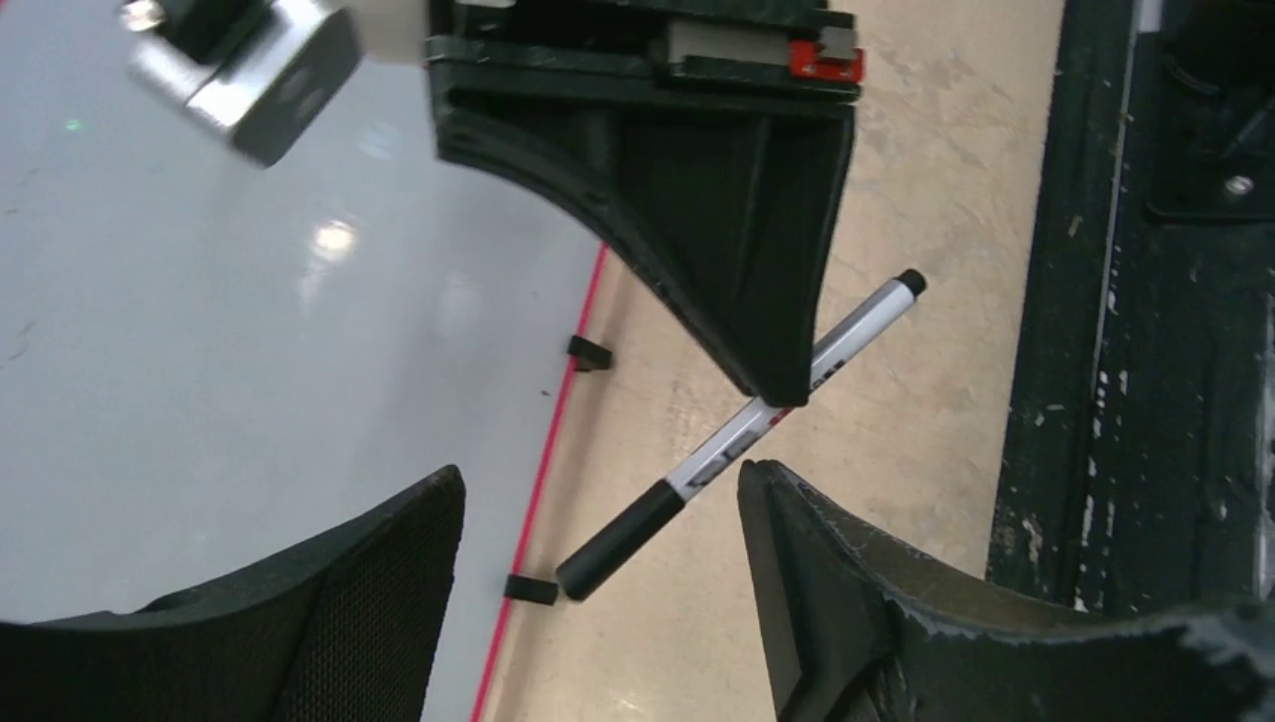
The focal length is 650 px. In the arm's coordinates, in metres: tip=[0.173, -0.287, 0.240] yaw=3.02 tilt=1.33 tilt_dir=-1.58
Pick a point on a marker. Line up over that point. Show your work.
Marker: pixel (722, 444)
Where the gripper would land: (674, 510)
Error right in the image ~ 0.014 m
Error up in the image ~ 0.019 m
Image right, in the arm's axes = (cos(yaw), sin(yaw)) = (cos(3.02), sin(3.02)) = (-0.993, 0.121)
Image up, in the arm's axes = (-sin(yaw), cos(yaw)) = (-0.121, -0.993)
Move = error right * image right + error up * image up = 0.014 * (-0.993, 0.121) + 0.019 * (-0.121, -0.993) = (-0.016, -0.017) m
Goal = tip + move = (0.173, -0.287) + (-0.016, -0.017) = (0.157, -0.304) m
Distance to move = sqrt((-0.016)**2 + (-0.017)**2) = 0.023 m
Lined up before the move (within 0.02 m)? 0.023 >= 0.02, so no
